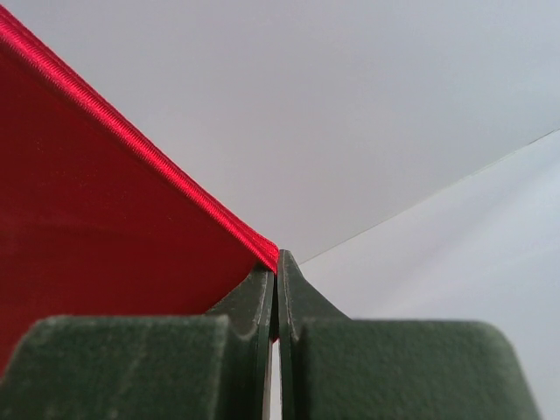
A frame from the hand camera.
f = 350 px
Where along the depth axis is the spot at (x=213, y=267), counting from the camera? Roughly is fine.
14 centimetres.
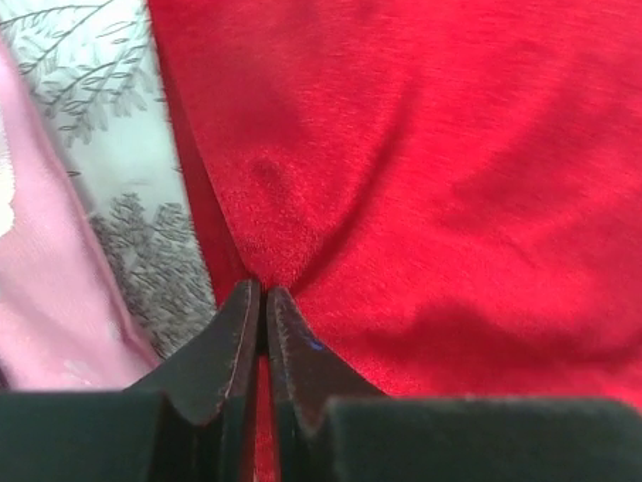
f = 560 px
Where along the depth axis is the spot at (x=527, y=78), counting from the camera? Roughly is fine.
17 centimetres.
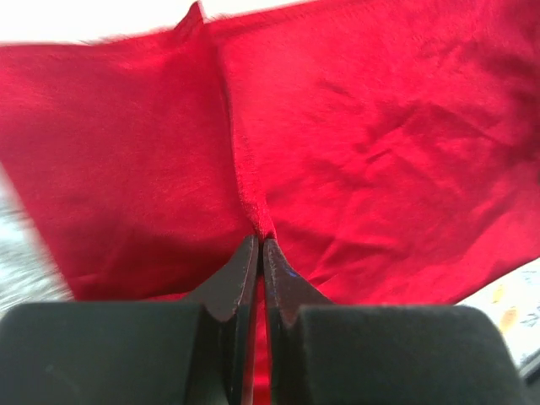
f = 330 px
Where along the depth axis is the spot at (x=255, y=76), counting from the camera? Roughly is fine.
17 centimetres.
